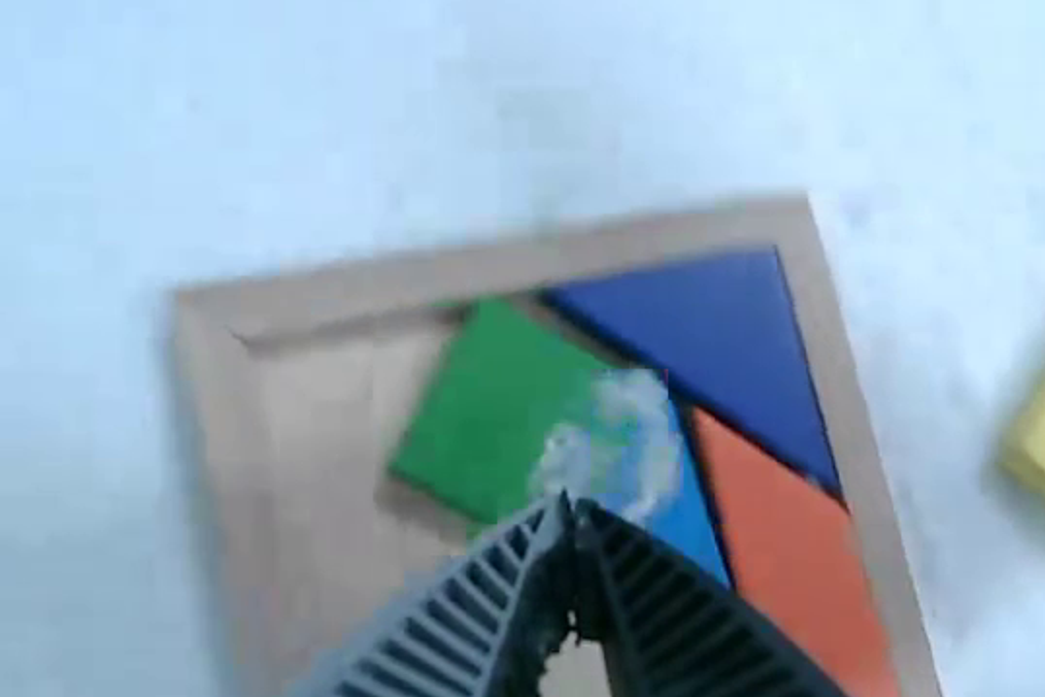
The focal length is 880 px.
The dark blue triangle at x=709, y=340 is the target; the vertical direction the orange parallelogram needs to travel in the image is up.
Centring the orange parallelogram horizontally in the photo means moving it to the left.
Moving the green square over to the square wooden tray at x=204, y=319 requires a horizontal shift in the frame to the left.
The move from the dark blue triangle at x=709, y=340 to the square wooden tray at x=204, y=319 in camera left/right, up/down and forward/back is 3.3 inches left, 0.1 inches up and 0.6 inches back.
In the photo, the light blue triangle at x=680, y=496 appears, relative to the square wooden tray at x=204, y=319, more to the right.
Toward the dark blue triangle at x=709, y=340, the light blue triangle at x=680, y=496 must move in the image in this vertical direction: up.
